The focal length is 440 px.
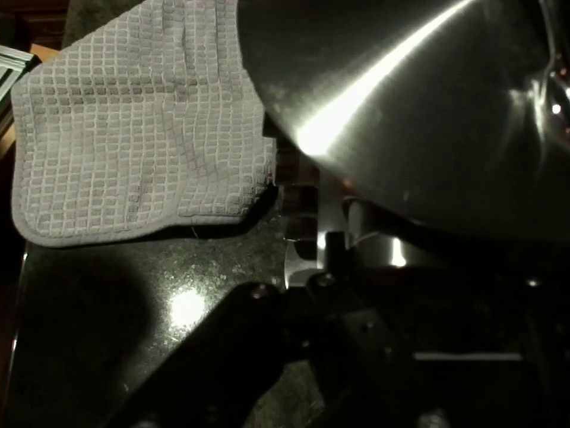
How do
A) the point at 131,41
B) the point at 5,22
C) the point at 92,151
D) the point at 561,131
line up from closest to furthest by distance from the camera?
1. the point at 561,131
2. the point at 92,151
3. the point at 131,41
4. the point at 5,22

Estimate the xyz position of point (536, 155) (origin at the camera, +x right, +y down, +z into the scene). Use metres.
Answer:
(0.069, -0.016, 0.114)

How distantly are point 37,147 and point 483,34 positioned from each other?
20.82 inches

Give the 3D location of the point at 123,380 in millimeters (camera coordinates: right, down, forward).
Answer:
(-151, 157, 425)

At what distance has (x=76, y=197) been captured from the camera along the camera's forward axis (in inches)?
19.70

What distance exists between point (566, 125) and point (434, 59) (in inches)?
1.60

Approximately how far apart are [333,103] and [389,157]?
2.4 centimetres

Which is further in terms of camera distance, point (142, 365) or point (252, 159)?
point (252, 159)

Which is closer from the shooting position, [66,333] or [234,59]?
[66,333]

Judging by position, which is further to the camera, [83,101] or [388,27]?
[83,101]

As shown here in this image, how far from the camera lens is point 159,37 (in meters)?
0.570

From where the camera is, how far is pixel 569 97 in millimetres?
112

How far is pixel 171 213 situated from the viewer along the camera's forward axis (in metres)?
0.467

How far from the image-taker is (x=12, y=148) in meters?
0.687

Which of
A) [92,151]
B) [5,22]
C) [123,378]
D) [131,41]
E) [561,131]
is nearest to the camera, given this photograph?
[561,131]

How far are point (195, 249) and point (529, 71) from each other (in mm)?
398

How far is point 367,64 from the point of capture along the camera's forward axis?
0.419ft

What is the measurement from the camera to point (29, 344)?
0.446m

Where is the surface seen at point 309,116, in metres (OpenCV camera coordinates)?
(0.007, -0.029, 0.128)

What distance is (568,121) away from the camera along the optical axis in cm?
11.3

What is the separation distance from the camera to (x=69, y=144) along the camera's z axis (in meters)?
0.528

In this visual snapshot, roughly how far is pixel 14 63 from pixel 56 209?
1.094 feet
